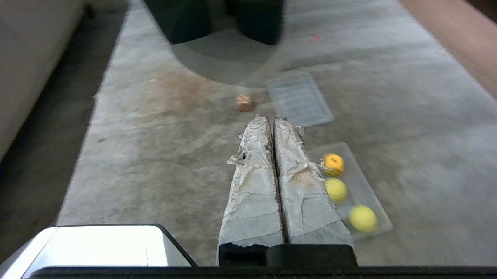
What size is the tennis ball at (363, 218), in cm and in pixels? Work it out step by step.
Actual span ≈ 6.4 cm
Edges: (354, 228), (372, 210)
Span in the image = √((372 - 354)² + (228 - 210)²) = 25 px
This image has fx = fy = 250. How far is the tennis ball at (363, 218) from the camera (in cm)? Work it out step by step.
Depth = focal length · actual span / span in the image = 250 · 6.4 / 25 = 64.0 cm
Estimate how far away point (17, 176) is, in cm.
89.3
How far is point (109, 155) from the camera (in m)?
0.91
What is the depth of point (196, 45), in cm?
125.3
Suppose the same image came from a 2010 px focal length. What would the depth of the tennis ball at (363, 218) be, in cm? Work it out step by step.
Depth = focal length · actual span / span in the image = 2010 · 6.4 / 25 = 514.6 cm
